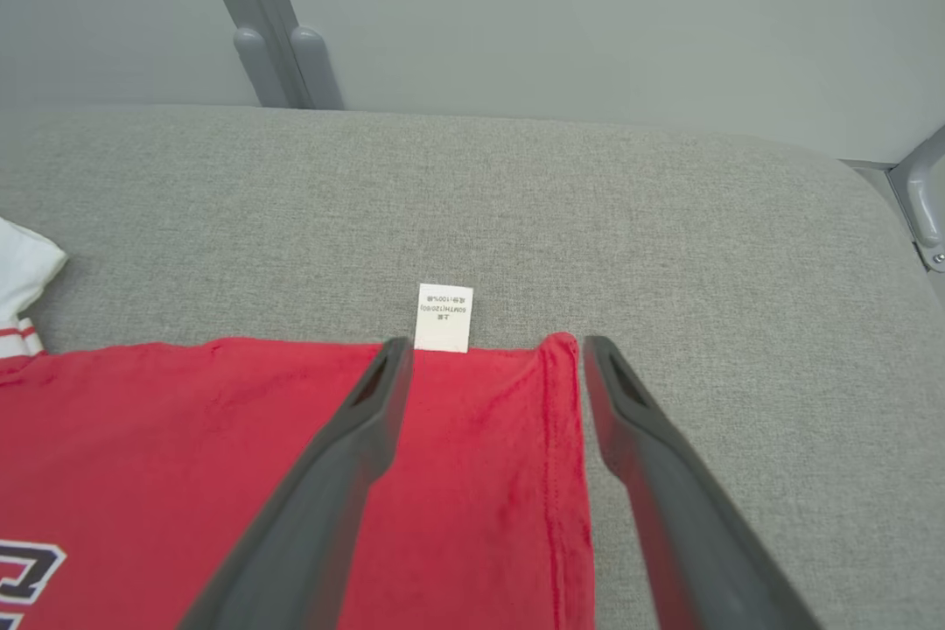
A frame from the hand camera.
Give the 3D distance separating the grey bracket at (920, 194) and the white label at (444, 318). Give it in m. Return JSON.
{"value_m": 0.887}
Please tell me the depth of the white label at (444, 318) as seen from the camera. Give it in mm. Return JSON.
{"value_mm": 211}
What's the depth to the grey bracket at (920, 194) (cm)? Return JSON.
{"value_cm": 67.1}
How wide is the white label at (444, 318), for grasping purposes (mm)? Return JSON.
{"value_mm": 26}
